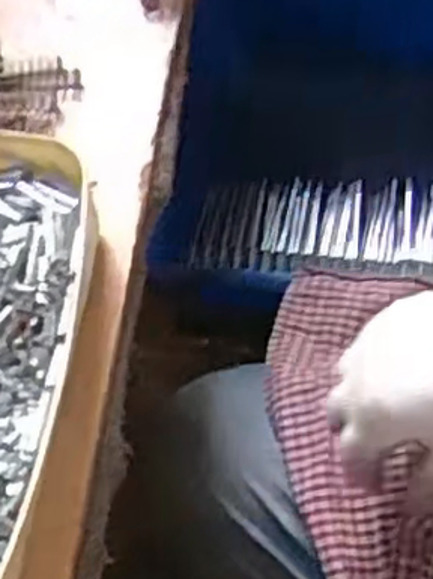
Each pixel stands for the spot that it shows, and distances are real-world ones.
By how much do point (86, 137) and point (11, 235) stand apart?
9.6cm

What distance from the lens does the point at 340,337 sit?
2.123ft

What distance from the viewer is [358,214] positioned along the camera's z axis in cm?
82.1

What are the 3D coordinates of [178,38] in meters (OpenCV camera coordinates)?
(-0.022, -0.145, 0.576)

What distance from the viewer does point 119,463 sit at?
1.499 feet

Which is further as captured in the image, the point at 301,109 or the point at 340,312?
the point at 301,109

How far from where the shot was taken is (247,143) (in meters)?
0.810

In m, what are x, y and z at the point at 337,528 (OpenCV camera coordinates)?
(0.070, 0.138, 0.551)

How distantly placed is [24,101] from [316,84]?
11.46 inches

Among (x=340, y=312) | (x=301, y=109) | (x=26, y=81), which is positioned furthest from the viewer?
(x=301, y=109)

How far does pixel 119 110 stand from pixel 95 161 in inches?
1.64

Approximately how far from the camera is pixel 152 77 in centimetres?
57.3

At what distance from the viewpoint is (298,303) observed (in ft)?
2.197

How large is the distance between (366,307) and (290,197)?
0.664 feet

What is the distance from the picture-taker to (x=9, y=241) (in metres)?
0.483

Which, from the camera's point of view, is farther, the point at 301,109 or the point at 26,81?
the point at 301,109

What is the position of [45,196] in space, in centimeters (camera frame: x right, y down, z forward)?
(-8.5, -4.6, 49.3)

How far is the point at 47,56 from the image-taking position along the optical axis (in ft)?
1.945

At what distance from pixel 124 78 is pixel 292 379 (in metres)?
0.210

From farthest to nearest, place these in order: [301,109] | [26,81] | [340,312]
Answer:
[301,109] → [340,312] → [26,81]

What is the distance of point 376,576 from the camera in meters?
0.525

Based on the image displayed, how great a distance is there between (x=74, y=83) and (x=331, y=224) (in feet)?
0.996
